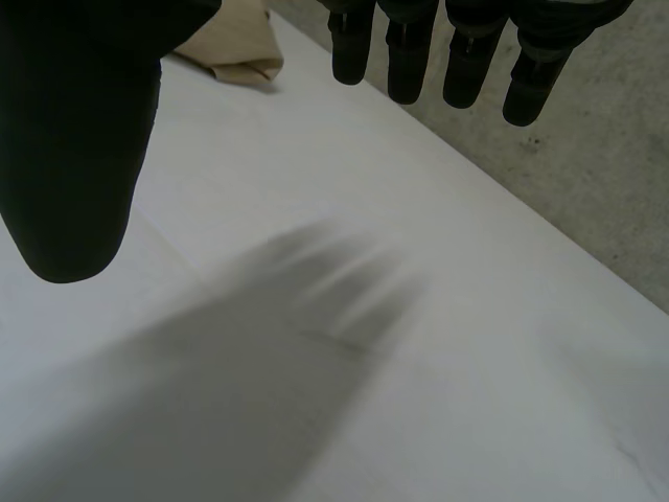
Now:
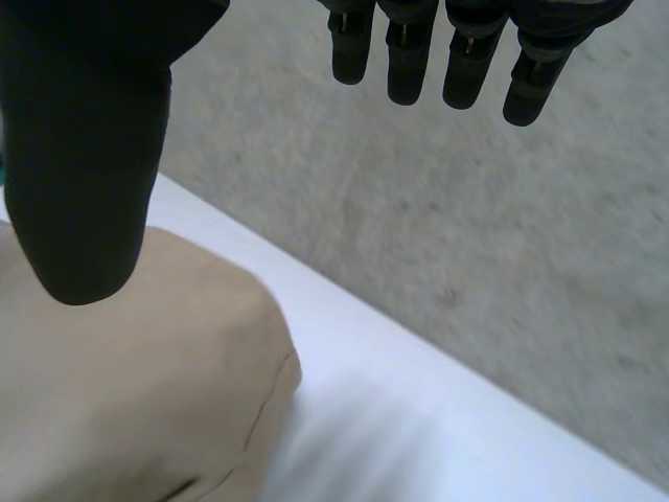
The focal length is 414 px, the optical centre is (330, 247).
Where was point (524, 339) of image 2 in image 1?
[590, 184]
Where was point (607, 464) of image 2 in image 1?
[632, 290]
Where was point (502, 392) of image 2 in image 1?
[557, 227]
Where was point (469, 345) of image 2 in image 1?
[537, 186]
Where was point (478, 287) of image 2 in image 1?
[560, 133]
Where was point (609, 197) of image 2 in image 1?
out of view
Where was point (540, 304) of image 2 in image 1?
[616, 154]
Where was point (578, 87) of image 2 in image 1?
out of view
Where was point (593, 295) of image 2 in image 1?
out of view
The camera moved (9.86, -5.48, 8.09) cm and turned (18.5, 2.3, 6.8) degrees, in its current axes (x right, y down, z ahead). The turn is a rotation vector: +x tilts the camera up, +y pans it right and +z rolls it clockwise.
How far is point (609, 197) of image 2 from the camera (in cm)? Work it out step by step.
Match in image 1: out of view, so can't triangulate
Estimated depth ≈ 45.4 cm
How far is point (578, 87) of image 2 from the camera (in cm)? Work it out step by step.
Match in image 1: out of view, so can't triangulate
Estimated depth ≈ 45.8 cm
